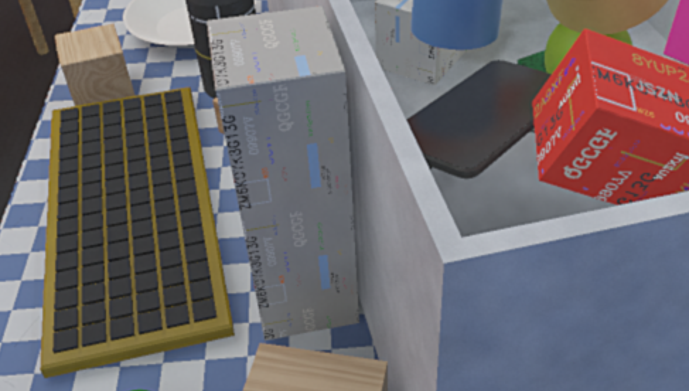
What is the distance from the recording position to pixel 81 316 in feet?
1.841

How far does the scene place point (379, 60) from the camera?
784 mm

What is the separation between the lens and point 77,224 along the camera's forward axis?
2.054 ft

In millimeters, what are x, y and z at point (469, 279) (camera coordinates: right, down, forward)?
(51, 34, 317)

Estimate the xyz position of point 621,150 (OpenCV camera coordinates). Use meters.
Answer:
(0.157, -0.025, 0.440)

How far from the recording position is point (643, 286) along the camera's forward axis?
34.9cm

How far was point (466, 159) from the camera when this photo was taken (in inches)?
20.28

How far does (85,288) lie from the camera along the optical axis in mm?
576

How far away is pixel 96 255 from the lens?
60.0cm

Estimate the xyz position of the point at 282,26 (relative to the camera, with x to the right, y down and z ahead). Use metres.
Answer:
(-0.035, -0.096, 0.451)

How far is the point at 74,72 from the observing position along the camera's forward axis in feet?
2.404

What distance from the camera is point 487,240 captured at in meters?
0.314
